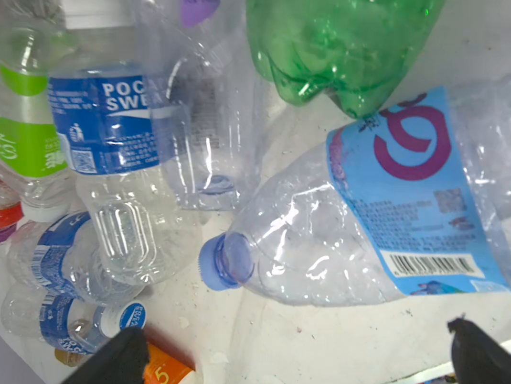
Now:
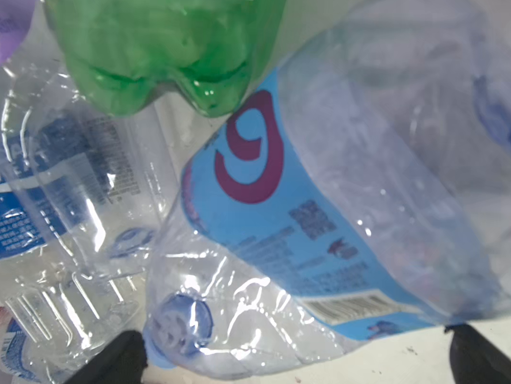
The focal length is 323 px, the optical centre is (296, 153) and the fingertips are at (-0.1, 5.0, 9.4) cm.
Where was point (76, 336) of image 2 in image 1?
[143, 254]
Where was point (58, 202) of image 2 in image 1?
[190, 137]
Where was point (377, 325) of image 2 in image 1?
[427, 284]
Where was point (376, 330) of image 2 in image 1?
[423, 287]
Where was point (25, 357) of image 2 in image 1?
[66, 268]
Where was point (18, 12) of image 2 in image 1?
out of view
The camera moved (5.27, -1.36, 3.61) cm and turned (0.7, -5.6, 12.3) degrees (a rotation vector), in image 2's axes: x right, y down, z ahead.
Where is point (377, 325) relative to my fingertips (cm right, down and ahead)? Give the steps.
In image 1: (427, 284)
Lens distortion: small
With the camera's turn undone = (427, 284) rotated by (-0.7, 5.6, -12.3) degrees = (493, 259)
Parallax in x = 493 - 377 = 116 px
Pixels from centre = 493 - 296 = 197 px
Depth = (focal length * move right - pixels from centre * move ahead) / parallax = (323 * 5.27 - 197 * 3.61) / 116 = (1702.21 - 711.17) / 116 = 991.04 / 116 = 8.5 cm
Right of the camera: about 2.1 cm
Down from the camera: about 4.3 cm
From the fingertips = (right, down, depth) - fingertips = (2.1, 4.3, 8.5) - (-0.1, 5.0, 9.4) = (2.2, -0.7, -0.9) cm
Between the fingers? maybe
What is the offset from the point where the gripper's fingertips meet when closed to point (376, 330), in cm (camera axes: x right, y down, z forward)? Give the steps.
In image 1: (423, 287)
Lens distortion: small
With the camera's turn undone = (423, 287) rotated by (-0.7, 5.6, -12.3) degrees = (490, 263)
Parallax in x = 490 - 376 = 114 px
Pixels from centre = 490 - 296 = 194 px
Depth = (focal length * move right - pixels from centre * move ahead) / parallax = (323 * 5.27 - 194 * 3.61) / 114 = (1702.21 - 700.34) / 114 = 1001.87 / 114 = 8.8 cm
Right of the camera: about 2.2 cm
Down from the camera: about 4.5 cm
From the fingertips = (right, down, depth) - fingertips = (2.2, 4.5, 8.8) - (-0.1, 5.0, 9.4) = (2.3, -0.5, -0.6) cm
Between the fingers? maybe
